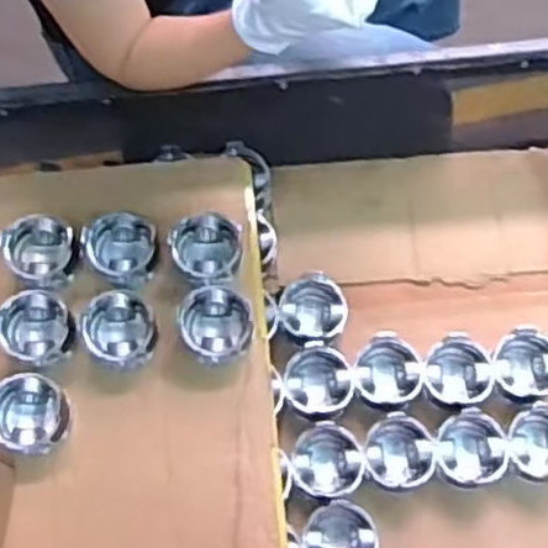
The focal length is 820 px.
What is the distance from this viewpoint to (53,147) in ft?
3.648

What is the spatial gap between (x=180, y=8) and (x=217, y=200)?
0.252 metres

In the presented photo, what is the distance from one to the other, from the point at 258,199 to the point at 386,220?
0.628ft

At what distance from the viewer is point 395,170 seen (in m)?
1.179

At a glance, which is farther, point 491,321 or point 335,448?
point 491,321

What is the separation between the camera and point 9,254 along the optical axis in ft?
3.270

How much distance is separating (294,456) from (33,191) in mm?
491

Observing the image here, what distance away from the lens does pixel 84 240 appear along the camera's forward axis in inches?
39.38

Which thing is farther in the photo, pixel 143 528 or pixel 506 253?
pixel 506 253

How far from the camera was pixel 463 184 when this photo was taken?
1170mm

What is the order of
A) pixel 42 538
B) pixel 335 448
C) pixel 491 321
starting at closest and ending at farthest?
pixel 42 538, pixel 335 448, pixel 491 321

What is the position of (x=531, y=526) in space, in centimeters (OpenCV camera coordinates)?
(31.3, 30.8, 99.8)

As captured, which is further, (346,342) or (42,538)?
(346,342)

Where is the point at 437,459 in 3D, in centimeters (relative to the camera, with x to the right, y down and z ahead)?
(19.9, 22.7, 99.8)

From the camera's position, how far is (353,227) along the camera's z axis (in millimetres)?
1166

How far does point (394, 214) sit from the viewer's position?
1.171 meters

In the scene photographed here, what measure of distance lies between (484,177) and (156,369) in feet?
1.774

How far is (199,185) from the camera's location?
1086 mm

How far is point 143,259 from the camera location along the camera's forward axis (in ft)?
3.321

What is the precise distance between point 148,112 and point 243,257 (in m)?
0.250

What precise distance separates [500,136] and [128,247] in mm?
562

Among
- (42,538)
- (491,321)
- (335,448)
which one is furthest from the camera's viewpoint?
(491,321)

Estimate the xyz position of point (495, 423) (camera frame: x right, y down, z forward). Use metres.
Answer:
(0.271, 0.184, 1.004)
